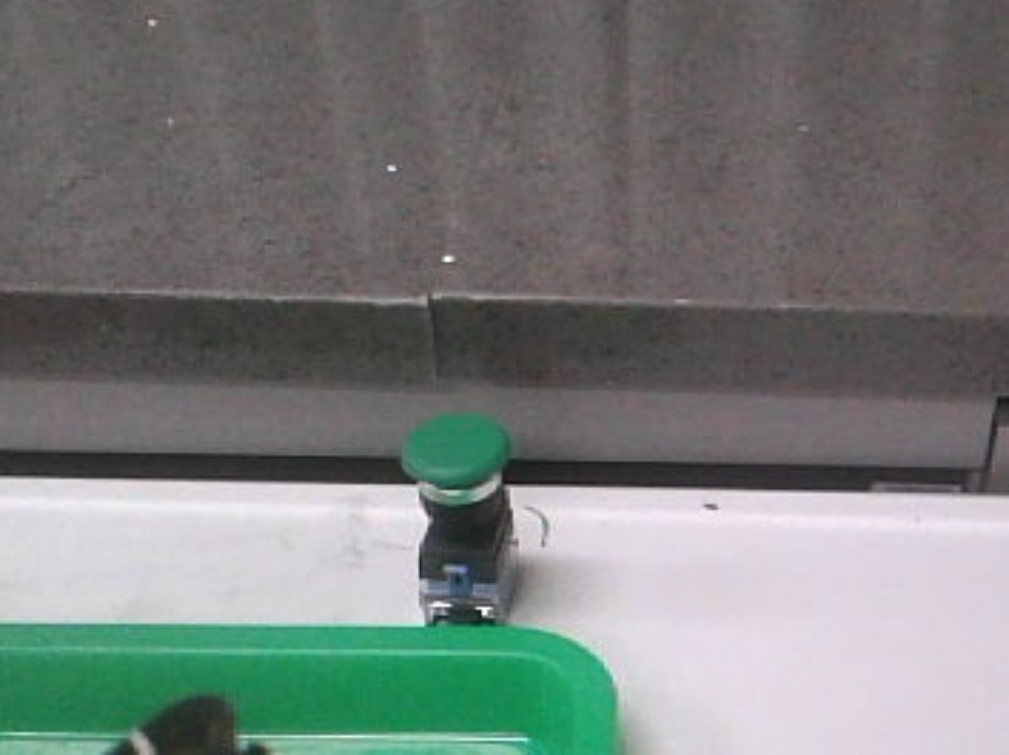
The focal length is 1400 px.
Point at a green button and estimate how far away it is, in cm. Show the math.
Location: (457, 448)
Opposite edges: (406, 451), (508, 451)
Apparent size = 508 − 406 = 102 px
True size ≈ 3.5 cm
Depth = focal length × true size ÷ apparent size = 1400 × 3.5 ÷ 102 = 48.0 cm
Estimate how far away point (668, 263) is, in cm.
55.9
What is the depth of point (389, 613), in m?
0.53
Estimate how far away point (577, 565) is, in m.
0.55
